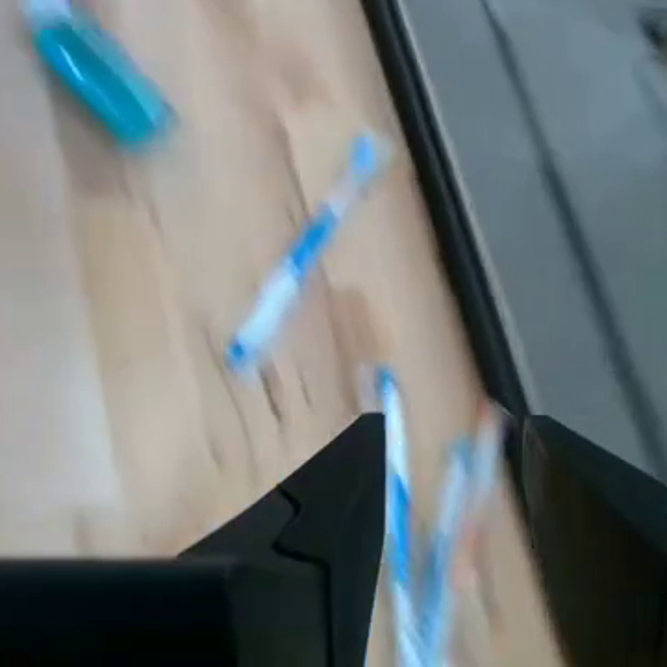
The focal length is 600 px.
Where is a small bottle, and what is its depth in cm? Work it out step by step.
Location: (84, 54)
Edge pixels: (72, 88), (117, 45)
Apparent span = sqrt((117 - 72)^2 + (88 - 45)^2) = 62 px
Real span: about 3.3 cm
Depth = focal length * real span / apparent span = 600 * 3.3 / 62 = 31.9 cm
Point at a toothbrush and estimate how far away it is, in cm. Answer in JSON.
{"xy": [256, 334], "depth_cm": 32.0}
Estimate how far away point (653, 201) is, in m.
2.47
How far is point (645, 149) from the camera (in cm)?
257.6
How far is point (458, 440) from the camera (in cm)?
37.6
